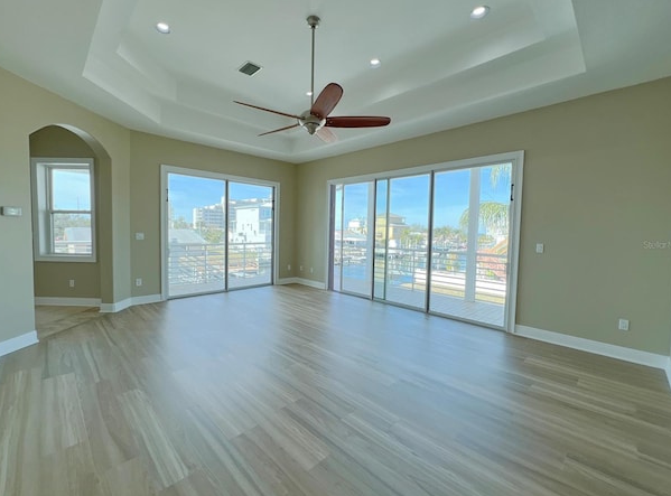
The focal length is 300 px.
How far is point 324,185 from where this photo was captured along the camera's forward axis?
21.6ft

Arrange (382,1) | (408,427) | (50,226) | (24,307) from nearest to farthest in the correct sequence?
(408,427) < (382,1) < (24,307) < (50,226)

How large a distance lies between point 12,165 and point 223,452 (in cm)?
358

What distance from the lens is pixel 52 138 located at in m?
4.65

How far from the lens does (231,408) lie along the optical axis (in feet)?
7.18

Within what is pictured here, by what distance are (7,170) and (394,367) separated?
437 cm

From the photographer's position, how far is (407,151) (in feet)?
16.8

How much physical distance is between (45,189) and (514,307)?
7488 mm

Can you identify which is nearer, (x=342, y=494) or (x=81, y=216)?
(x=342, y=494)

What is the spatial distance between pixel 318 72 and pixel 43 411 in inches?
171

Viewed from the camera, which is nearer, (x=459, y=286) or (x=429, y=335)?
(x=429, y=335)

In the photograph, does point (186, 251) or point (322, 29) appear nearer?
point (322, 29)

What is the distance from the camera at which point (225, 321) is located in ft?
13.6

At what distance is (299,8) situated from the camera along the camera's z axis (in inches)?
107

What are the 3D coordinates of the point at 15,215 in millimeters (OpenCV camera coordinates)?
(-3341, -340, 2984)

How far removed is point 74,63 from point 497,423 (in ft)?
15.6

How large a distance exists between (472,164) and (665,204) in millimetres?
2001

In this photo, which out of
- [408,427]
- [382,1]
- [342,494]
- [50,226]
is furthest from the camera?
[50,226]

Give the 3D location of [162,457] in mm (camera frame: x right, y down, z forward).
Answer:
(-1001, 1213, 1700)

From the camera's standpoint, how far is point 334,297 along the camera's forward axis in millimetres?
5908

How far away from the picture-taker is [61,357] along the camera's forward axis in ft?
9.61

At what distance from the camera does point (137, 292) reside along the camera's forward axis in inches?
194

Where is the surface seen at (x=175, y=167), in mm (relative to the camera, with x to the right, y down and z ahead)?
(-2880, -1450, 5214)
